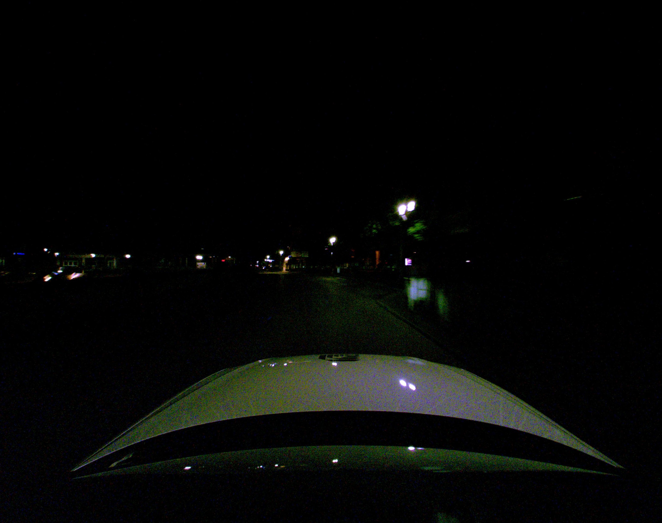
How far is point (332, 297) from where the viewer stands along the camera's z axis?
11.0 m

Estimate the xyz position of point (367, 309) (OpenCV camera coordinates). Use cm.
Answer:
(104, 158, 803)

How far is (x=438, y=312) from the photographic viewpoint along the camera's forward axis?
670cm

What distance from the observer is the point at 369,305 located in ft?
28.7

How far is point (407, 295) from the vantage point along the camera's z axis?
9143 millimetres

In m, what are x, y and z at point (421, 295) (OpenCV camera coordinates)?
(3.22, 1.29, 9.25)

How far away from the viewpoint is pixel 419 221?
18.5m

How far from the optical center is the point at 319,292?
516 inches

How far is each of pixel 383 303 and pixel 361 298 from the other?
195cm

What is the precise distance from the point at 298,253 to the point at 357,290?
40.4 meters

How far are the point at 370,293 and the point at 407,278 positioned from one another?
3000 mm

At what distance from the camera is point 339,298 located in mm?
10471

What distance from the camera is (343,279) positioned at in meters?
22.6

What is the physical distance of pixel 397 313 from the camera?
697 centimetres

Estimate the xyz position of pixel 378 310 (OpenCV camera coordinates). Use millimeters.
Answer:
(1339, 1565, 7730)
